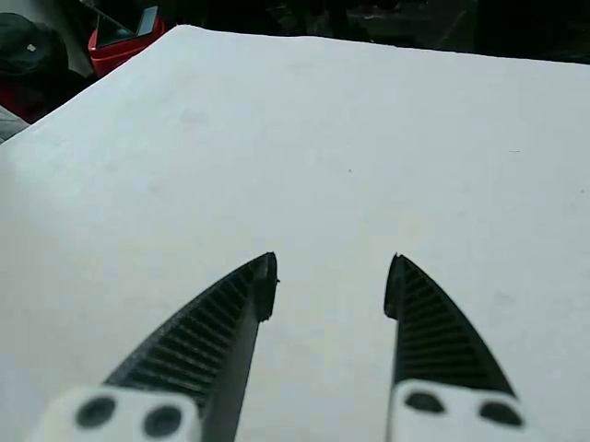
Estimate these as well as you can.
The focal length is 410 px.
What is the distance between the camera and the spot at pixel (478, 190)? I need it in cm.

28.0 cm.

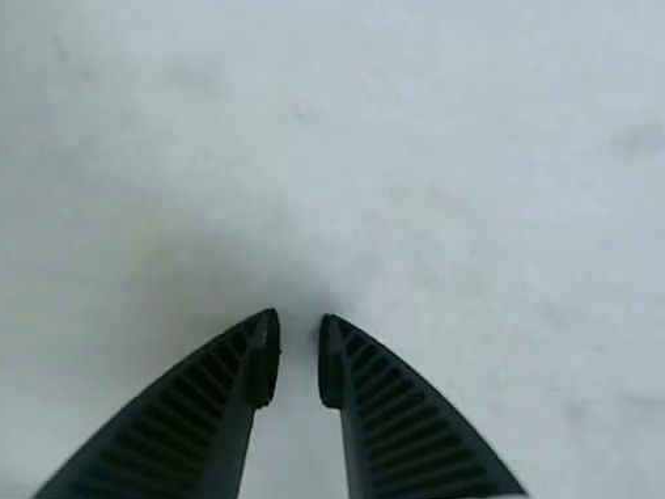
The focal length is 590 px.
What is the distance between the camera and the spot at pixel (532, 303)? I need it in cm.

14.2 cm.

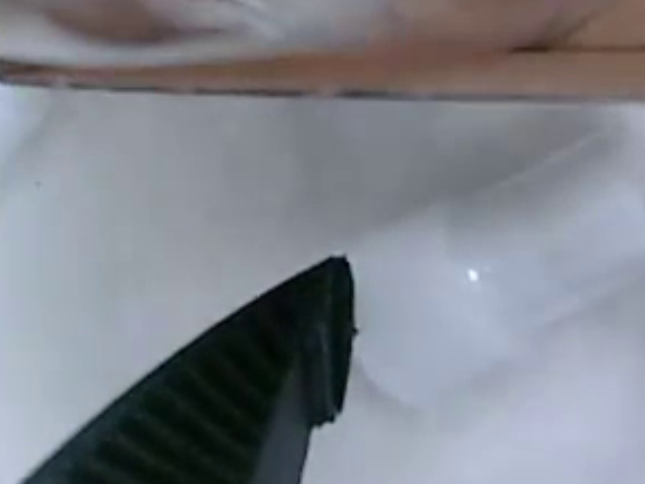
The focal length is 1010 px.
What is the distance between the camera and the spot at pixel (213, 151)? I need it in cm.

16.3 cm.

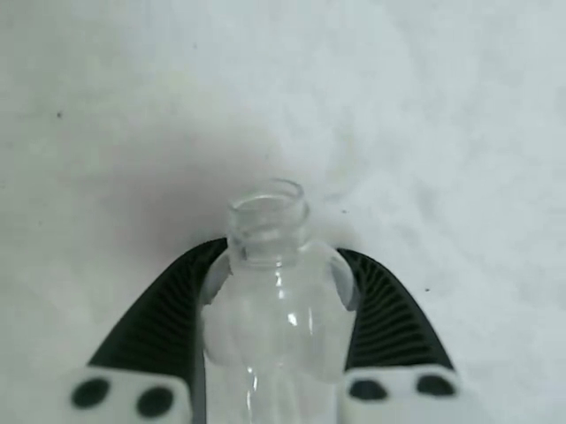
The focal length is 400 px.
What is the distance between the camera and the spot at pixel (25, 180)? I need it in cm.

13.0 cm.

